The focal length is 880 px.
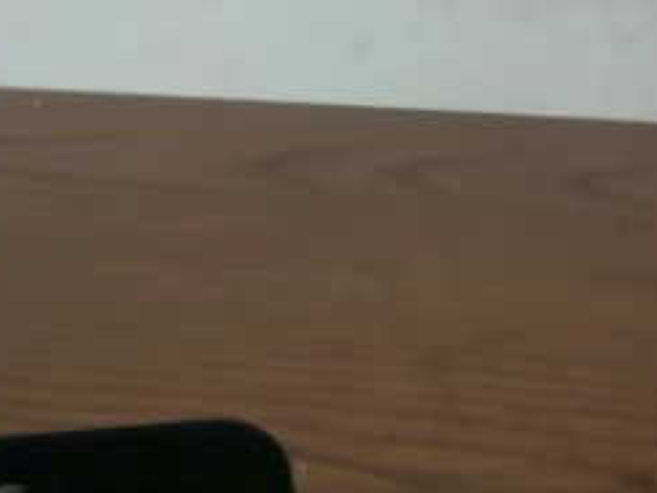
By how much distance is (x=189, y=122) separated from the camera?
58.9 centimetres

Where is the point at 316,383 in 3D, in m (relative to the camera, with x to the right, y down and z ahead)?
(-0.004, 0.058, 0.373)

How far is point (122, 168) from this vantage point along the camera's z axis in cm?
52.8

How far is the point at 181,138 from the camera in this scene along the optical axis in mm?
564

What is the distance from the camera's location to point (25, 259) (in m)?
0.444

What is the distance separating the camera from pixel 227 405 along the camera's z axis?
360mm

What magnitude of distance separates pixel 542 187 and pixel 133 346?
0.891 feet

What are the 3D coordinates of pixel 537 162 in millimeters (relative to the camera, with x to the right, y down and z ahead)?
(137, -55, 562)

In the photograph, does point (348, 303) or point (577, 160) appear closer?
point (348, 303)

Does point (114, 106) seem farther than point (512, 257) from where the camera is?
Yes

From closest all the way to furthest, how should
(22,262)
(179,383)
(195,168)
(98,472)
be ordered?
1. (98,472)
2. (179,383)
3. (22,262)
4. (195,168)

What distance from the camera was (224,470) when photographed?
298 mm

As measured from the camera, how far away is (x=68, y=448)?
287 mm

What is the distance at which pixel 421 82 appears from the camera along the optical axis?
60.4cm

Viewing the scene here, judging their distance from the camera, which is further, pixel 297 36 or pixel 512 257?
pixel 297 36

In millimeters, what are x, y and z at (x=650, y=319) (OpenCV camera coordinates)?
(159, 36, 421)

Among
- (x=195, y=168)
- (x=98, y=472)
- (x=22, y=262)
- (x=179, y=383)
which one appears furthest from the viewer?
(x=195, y=168)

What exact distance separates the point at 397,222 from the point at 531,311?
0.102 metres

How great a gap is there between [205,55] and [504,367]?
324 millimetres

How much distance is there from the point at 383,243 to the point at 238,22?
209 mm

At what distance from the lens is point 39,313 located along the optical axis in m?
0.406

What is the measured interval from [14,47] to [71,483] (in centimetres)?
39.4

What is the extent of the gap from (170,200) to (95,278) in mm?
82
